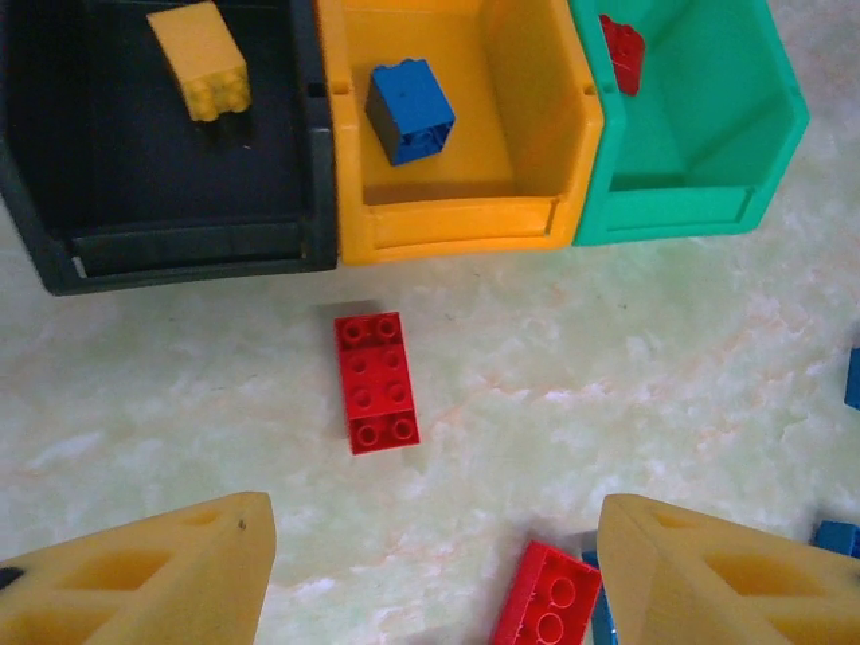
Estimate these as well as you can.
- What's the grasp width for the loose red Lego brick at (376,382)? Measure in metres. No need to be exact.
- 0.03 metres
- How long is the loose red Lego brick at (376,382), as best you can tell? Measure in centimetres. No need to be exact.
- 6 centimetres
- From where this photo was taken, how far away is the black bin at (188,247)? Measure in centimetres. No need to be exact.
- 22 centimetres
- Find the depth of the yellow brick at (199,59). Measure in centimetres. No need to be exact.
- 25 centimetres
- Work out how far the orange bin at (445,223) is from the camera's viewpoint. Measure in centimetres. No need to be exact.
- 25 centimetres
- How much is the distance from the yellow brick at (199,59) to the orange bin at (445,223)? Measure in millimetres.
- 140 millimetres
